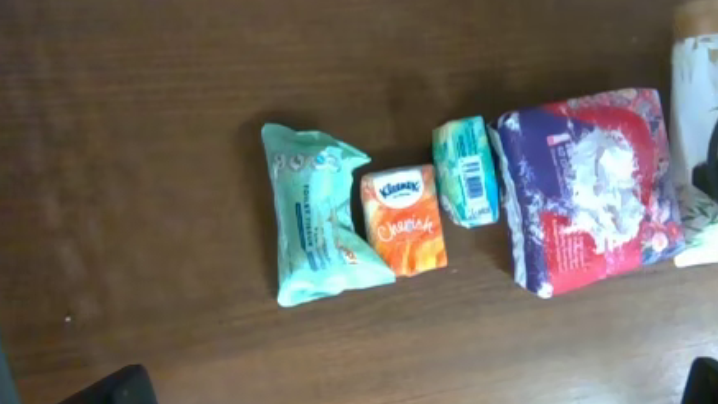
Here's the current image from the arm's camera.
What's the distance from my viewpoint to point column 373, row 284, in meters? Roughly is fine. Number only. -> 0.38
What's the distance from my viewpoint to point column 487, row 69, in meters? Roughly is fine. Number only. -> 0.41
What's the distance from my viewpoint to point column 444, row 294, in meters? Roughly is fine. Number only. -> 0.41
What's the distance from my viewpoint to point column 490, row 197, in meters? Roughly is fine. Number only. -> 0.36
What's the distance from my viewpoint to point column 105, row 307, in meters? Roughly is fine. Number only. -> 0.39
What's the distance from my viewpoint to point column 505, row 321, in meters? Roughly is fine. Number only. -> 0.42
